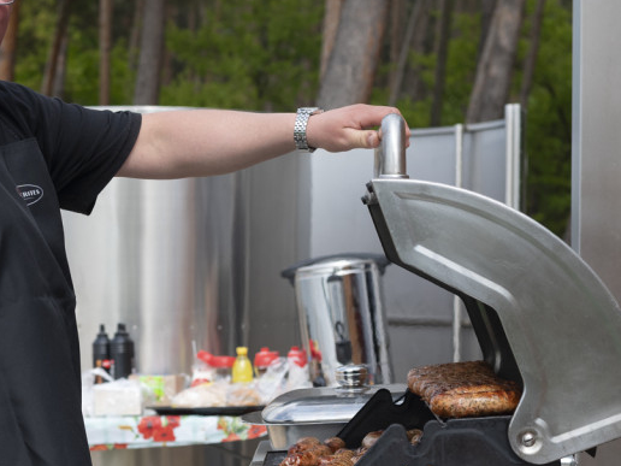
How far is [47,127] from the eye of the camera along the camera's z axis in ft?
7.78

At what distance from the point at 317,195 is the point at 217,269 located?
0.83 m

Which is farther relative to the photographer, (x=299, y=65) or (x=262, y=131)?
(x=299, y=65)

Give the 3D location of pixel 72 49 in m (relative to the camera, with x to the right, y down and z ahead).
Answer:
(-5.22, -4.02, 24.35)

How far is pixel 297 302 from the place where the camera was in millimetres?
4988

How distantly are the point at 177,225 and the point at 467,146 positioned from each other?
151cm

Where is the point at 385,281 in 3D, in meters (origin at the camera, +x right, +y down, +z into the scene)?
(0.42, 0.27, 6.23)

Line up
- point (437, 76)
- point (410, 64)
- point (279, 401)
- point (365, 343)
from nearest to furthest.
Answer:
point (279, 401), point (365, 343), point (437, 76), point (410, 64)

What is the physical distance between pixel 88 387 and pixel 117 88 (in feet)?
61.9

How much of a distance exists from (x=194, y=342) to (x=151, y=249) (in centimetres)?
50

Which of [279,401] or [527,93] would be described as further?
[527,93]

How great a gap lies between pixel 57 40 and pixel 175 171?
52.3 ft

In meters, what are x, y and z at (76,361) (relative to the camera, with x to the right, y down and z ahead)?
(-0.45, 0.25, 2.11)

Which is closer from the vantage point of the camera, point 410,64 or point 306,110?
point 306,110

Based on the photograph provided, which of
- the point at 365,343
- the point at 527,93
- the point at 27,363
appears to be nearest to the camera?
the point at 27,363

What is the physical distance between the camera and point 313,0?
70.2 ft

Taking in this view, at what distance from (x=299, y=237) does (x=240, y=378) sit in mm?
1320

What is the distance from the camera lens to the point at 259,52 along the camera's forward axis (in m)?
20.5

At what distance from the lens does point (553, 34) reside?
19.4 meters

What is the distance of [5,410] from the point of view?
73.8 inches

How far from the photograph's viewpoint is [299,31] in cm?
2060

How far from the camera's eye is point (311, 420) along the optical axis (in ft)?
7.49

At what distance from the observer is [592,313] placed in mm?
1832
